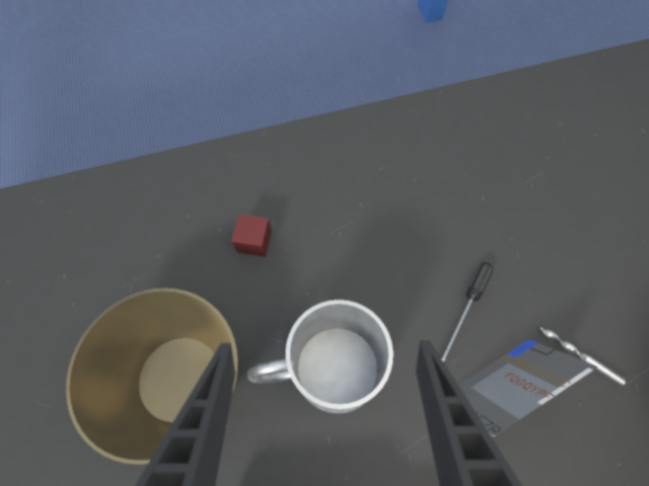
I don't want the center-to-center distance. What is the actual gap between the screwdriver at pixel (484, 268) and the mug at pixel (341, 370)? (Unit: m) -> Roughly 0.053 m.
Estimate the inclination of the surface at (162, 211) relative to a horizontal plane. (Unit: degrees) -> Roughly 0 deg.
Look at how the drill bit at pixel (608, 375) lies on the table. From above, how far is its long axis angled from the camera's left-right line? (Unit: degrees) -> Roughly 37 deg.
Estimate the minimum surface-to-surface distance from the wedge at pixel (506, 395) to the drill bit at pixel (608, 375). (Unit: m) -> Roughly 0.014 m.
